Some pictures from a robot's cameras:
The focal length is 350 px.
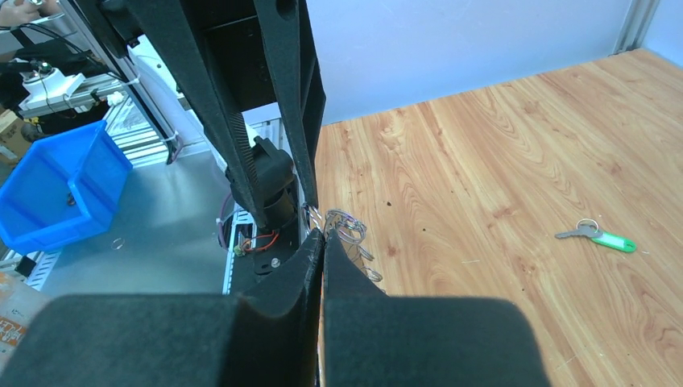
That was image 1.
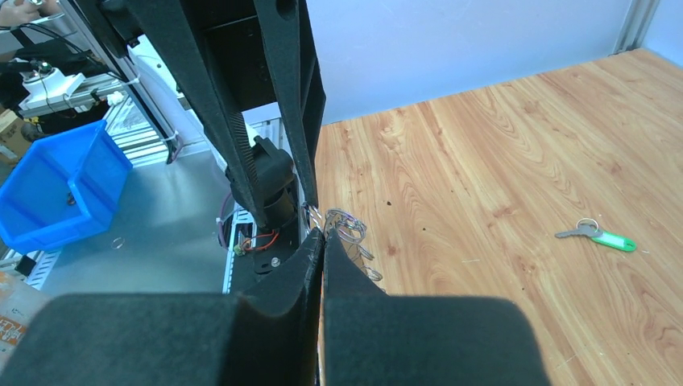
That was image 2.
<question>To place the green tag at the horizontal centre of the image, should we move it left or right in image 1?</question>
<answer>left</answer>
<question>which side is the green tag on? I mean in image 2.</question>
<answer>right</answer>
